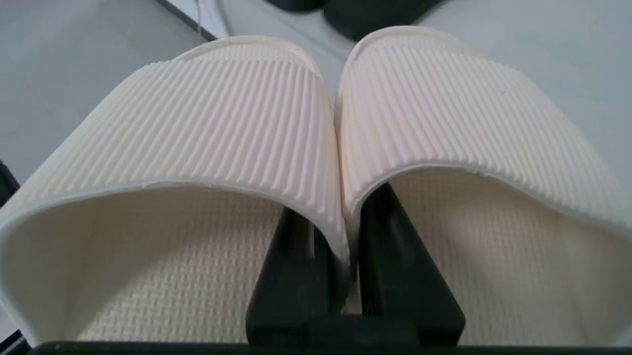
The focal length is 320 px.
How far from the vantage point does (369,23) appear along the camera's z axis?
311mm

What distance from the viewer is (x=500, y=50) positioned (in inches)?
11.74

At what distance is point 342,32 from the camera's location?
311mm

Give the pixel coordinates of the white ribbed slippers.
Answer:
(326, 169)

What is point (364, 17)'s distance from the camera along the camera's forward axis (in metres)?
0.315

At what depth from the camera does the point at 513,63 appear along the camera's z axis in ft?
0.976

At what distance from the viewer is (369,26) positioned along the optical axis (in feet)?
1.012

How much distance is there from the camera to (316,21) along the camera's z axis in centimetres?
32.4
